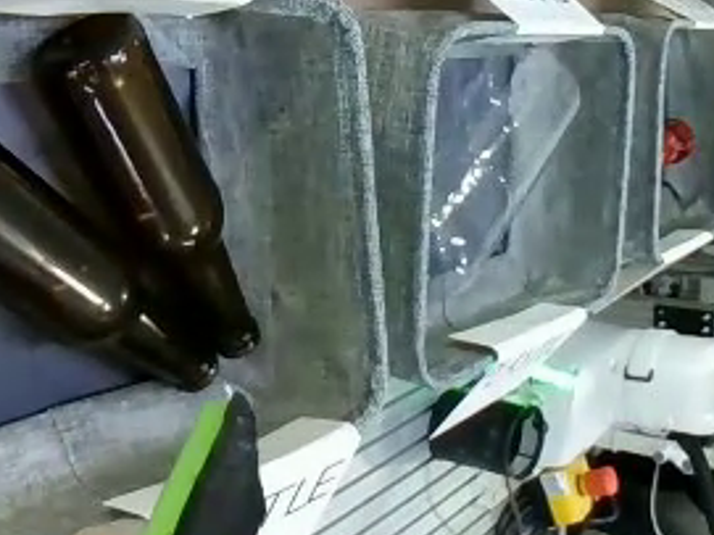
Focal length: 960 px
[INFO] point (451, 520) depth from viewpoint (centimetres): 107.2
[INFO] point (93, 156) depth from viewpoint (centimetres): 42.2
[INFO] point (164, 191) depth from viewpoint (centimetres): 43.5
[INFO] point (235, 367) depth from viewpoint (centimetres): 53.4
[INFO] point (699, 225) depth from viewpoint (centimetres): 97.8
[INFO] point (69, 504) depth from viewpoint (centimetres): 42.9
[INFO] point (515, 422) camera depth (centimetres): 99.8
